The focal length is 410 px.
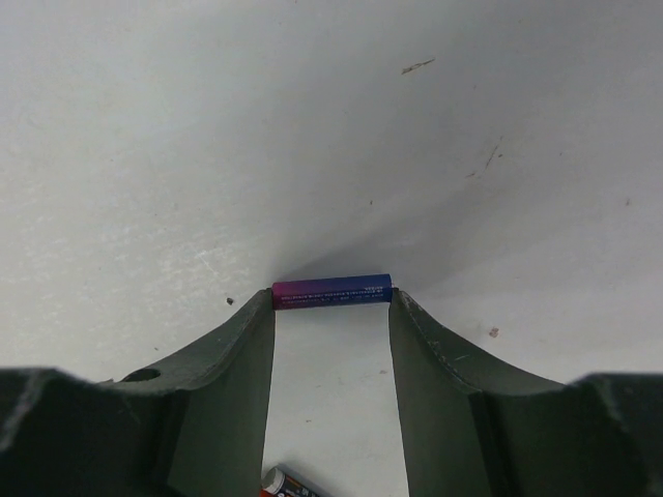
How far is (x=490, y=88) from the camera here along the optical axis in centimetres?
12.8

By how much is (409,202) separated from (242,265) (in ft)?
0.209

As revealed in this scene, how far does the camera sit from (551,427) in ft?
0.141

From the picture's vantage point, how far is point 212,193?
138 millimetres

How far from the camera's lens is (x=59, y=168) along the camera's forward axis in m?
0.133

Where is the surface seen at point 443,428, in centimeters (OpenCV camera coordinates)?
(1.9, 3.2, 7.3)

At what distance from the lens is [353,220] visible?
0.468ft

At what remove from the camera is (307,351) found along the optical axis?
162 millimetres

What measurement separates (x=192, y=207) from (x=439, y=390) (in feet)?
0.336

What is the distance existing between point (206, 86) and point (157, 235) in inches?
2.12

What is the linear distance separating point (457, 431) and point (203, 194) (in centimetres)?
10.9

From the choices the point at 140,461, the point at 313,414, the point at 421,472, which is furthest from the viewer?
the point at 313,414

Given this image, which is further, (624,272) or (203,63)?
(624,272)

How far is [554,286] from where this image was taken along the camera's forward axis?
155mm

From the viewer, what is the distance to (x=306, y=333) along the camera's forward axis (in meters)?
0.159

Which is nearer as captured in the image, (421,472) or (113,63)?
(421,472)

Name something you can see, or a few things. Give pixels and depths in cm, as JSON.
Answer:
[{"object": "blue battery", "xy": [332, 291], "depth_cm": 14.4}]

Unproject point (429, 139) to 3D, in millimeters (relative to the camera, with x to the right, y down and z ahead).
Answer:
(31, -37, 133)
